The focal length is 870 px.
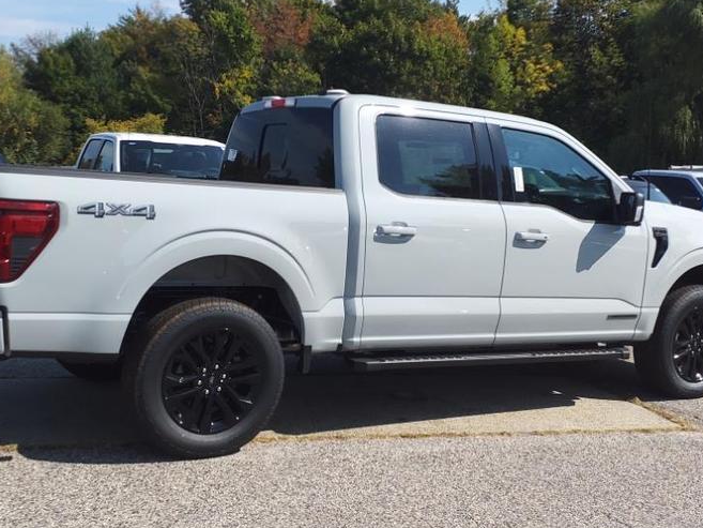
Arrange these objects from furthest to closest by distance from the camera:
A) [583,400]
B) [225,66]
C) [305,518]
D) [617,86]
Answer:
[225,66] → [617,86] → [583,400] → [305,518]

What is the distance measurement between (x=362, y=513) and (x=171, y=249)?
167 centimetres

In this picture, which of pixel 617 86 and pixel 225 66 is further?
pixel 225 66

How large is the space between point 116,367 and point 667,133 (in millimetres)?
31017

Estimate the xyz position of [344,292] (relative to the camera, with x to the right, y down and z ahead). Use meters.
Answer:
(-0.04, 0.17, 5.16)

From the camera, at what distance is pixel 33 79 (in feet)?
198

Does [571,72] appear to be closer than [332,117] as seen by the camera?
No

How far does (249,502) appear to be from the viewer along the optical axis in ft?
14.0

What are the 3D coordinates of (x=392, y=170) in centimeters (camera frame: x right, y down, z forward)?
(25, -57, 536)

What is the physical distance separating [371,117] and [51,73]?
2303 inches

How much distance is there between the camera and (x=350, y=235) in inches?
201

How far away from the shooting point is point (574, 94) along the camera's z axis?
43.3 meters

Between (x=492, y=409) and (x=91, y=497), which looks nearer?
(x=91, y=497)

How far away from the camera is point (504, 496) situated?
4.50 m

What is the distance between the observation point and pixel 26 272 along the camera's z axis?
14.1 feet

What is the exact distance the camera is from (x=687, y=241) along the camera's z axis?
21.7ft

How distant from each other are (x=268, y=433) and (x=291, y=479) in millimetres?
851

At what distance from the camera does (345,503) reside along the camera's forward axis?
433 cm

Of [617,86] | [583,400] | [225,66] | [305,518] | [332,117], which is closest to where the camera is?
[305,518]

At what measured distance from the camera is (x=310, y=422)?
18.8ft

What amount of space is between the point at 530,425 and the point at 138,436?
256cm

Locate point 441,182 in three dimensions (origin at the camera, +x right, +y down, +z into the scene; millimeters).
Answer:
(570, -516, 5548)

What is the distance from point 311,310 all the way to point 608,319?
2.35 metres
